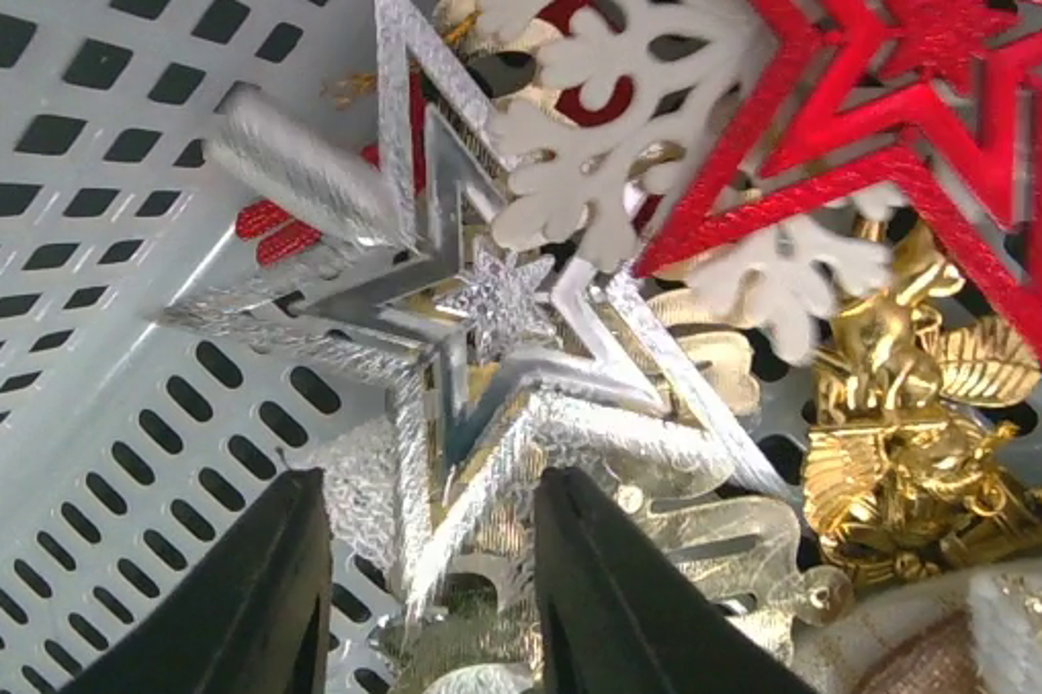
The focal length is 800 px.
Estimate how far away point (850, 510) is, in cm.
11.8
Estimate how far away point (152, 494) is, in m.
0.154
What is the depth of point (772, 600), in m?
0.122
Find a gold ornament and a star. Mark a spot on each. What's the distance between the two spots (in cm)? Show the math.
Gold ornament: pixel (912, 500), depth ≈ 11.7 cm
Star: pixel (496, 291), depth ≈ 12.0 cm
Gap in the image plane ≈ 6.8 cm
Depth gap = 12.0 − 11.7 = 0.3 cm
Straight-line distance = √(gap in the image plane² + depth gap²) = √(6.8² + 0.3²) = 6.8 cm
